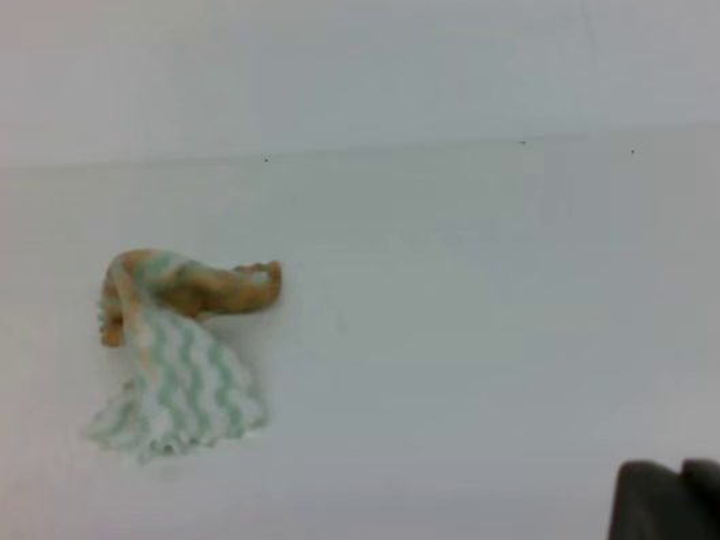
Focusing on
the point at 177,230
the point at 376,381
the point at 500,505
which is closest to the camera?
the point at 500,505

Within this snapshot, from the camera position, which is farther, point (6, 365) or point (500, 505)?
point (6, 365)

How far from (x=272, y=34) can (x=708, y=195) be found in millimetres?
290

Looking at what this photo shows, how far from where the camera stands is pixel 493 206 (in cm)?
51.1

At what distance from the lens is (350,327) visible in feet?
1.377

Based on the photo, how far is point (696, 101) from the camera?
57.8cm

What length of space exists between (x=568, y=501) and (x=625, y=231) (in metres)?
0.204

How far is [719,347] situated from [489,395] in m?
0.114

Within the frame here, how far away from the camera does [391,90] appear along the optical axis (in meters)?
0.572

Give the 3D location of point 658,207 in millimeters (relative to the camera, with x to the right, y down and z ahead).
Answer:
(176, -37, 500)

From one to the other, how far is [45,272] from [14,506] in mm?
182

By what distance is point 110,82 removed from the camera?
566 millimetres

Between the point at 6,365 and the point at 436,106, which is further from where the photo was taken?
the point at 436,106

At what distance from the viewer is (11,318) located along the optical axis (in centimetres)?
44.9

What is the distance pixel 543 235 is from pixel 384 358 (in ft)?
0.455

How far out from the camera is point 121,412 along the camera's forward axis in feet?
1.230

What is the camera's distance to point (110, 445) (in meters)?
0.360

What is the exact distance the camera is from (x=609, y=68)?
0.566 metres

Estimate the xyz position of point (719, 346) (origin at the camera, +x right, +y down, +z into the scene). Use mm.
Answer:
(168, 36, 396)

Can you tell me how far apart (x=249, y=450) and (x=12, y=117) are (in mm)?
352

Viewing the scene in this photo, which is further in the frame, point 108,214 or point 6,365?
point 108,214

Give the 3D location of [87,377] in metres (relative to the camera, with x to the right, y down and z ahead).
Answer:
(-0.134, 0.053, 0.403)

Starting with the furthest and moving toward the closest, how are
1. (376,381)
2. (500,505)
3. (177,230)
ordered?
(177,230), (376,381), (500,505)
